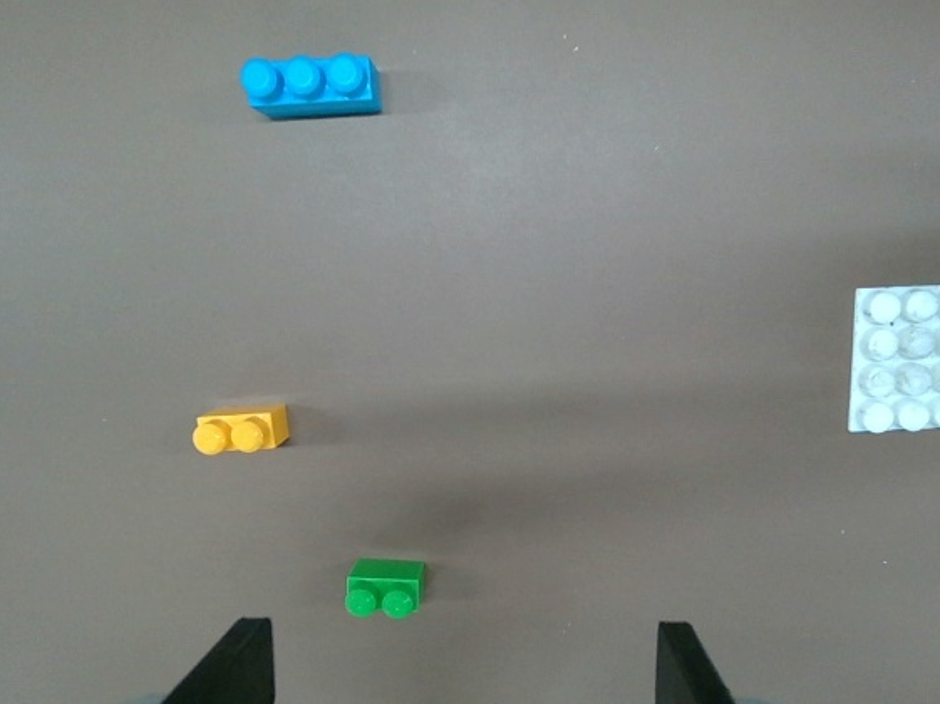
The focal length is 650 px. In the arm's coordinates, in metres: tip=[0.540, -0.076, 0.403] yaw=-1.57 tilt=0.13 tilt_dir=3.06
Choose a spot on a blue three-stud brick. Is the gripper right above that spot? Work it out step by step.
Blue three-stud brick: pixel (312, 84)
Spot straight below the gripper: (502, 357)
Error right in the picture ≈ -0.135 m
Error up in the picture ≈ 0.215 m
Picture right, in the arm's axes = (cos(yaw), sin(yaw)) = (cos(-1.57), sin(-1.57)) = (0.001, -1.000)
Picture up, in the arm's axes = (-sin(yaw), cos(yaw)) = (1.000, 0.001)
Move = error right × picture right + error up × picture up = -0.135 × (0.001, -1.000) + 0.215 × (1.000, 0.001) = (0.215, 0.135) m
Target = tip + move = (0.540, -0.076) + (0.215, 0.135) = (0.755, 0.059) m
Length of the move = √(0.215² + 0.135²) = 0.254 m
Lined up (within 0.02 m)? 0.254 ≥ 0.02, so no
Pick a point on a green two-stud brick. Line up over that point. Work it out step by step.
Green two-stud brick: pixel (384, 589)
Spot straight below the gripper: (502, 357)
Error right in the picture ≈ -0.105 m
Error up in the picture ≈ -0.193 m
Picture right, in the arm's axes = (cos(yaw), sin(yaw)) = (cos(-1.57), sin(-1.57)) = (0.001, -1.000)
Picture up, in the arm's axes = (-sin(yaw), cos(yaw)) = (1.000, 0.001)
Move = error right × picture right + error up × picture up = -0.105 × (0.001, -1.000) + (-0.193) × (1.000, 0.001) = (-0.193, 0.105) m
Target = tip + move = (0.540, -0.076) + (-0.193, 0.105) = (0.347, 0.029) m
Length of the move = √((-0.193)² + 0.105²) = 0.220 m
Lined up already (within 0.02 m)? 0.220 ≥ 0.02, so no
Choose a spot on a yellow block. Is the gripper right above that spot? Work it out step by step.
Yellow block: pixel (240, 429)
Spot straight below the gripper: (502, 357)
Error right in the picture ≈ -0.213 m
Error up in the picture ≈ -0.047 m
Picture right, in the arm's axes = (cos(yaw), sin(yaw)) = (cos(-1.57), sin(-1.57)) = (0.001, -1.000)
Picture up, in the arm's axes = (-sin(yaw), cos(yaw)) = (1.000, 0.001)
Move = error right × picture right + error up × picture up = -0.213 × (0.001, -1.000) + (-0.047) × (1.000, 0.001) = (-0.047, 0.213) m
Target = tip + move = (0.540, -0.076) + (-0.047, 0.213) = (0.493, 0.137) m
Length of the move = √((-0.047)² + 0.213²) = 0.218 m
Lined up (within 0.02 m)? 0.218 ≥ 0.02, so no
